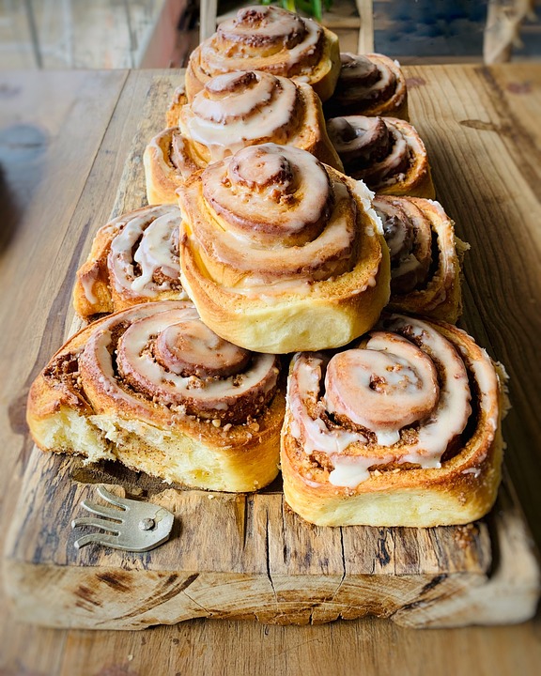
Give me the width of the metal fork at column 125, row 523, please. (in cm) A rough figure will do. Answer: About 2 cm
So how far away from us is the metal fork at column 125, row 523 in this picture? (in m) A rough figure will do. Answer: About 0.42 m
